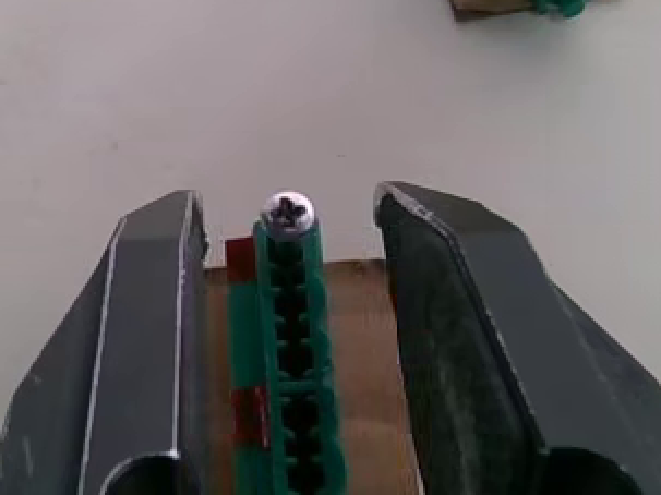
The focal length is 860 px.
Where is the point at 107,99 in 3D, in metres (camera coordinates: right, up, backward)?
(-0.037, 0.025, -0.140)

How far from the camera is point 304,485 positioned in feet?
0.338

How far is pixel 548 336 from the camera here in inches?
2.79

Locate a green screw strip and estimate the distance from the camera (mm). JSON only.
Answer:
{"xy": [286, 411], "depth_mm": 105}

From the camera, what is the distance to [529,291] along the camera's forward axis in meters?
0.075

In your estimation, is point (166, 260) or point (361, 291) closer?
point (166, 260)

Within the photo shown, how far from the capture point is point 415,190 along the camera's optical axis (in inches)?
3.82

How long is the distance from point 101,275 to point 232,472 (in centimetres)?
4.3

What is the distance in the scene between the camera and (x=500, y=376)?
69 mm

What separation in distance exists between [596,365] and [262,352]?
48 mm

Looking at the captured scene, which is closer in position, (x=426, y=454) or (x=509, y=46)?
(x=426, y=454)

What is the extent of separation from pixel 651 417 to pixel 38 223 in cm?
9.5

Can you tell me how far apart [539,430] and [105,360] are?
33mm

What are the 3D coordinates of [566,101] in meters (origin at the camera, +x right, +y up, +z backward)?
(0.037, 0.024, -0.143)

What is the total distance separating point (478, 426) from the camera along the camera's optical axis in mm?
72

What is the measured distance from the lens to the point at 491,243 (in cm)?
8.0

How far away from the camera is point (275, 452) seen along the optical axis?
0.101 metres
